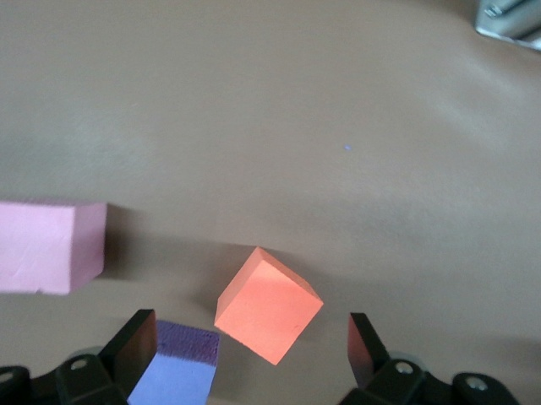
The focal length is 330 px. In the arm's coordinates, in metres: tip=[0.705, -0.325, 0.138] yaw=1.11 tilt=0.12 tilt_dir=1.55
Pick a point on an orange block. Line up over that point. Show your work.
Orange block: at (267, 304)
Going straight down, the gripper lands at: (247, 285)
Offset right in the image ~ 0.014 m
Offset up in the image ~ -0.015 m
Image right, in the arm's axes = (cos(yaw), sin(yaw)) = (cos(1.11), sin(1.11)) = (0.445, 0.896)
Image up, in the arm's axes = (-sin(yaw), cos(yaw)) = (-0.896, 0.445)
Move = offset right * image right + offset up * image up = 0.014 * (0.445, 0.896) + (-0.015) * (-0.896, 0.445) = (0.020, 0.006) m
Goal = tip + move = (0.705, -0.325) + (0.020, 0.006) = (0.725, -0.319) m
Length of the move = sqrt(0.020**2 + 0.006**2) = 0.021 m
Lined up already (within 0.02 m)? 0.021 >= 0.02, so no
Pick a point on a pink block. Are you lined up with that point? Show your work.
Pink block: at (51, 240)
Going straight down, the gripper lands at: (247, 285)
Offset right in the image ~ -0.138 m
Offset up in the image ~ 0.039 m
Image right, in the arm's axes = (cos(yaw), sin(yaw)) = (cos(1.11), sin(1.11)) = (0.445, 0.896)
Image up, in the arm's axes = (-sin(yaw), cos(yaw)) = (-0.896, 0.445)
Move = offset right * image right + offset up * image up = -0.138 * (0.445, 0.896) + 0.039 * (-0.896, 0.445) = (-0.096, -0.106) m
Goal = tip + move = (0.705, -0.325) + (-0.096, -0.106) = (0.609, -0.431) m
Length of the move = sqrt((-0.096)**2 + (-0.106)**2) = 0.143 m
Lined up (within 0.02 m)? 0.143 >= 0.02, so no
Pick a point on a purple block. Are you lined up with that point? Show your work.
Purple block: at (179, 375)
Going straight down, the gripper lands at: (247, 285)
Offset right in the image ~ -0.053 m
Offset up in the image ~ -0.068 m
Image right, in the arm's axes = (cos(yaw), sin(yaw)) = (cos(1.11), sin(1.11)) = (0.445, 0.896)
Image up, in the arm's axes = (-sin(yaw), cos(yaw)) = (-0.896, 0.445)
Move = offset right * image right + offset up * image up = -0.053 * (0.445, 0.896) + (-0.068) * (-0.896, 0.445) = (0.037, -0.078) m
Goal = tip + move = (0.705, -0.325) + (0.037, -0.078) = (0.742, -0.403) m
Length of the move = sqrt(0.037**2 + (-0.078)**2) = 0.086 m
Lined up (within 0.02 m)? 0.086 >= 0.02, so no
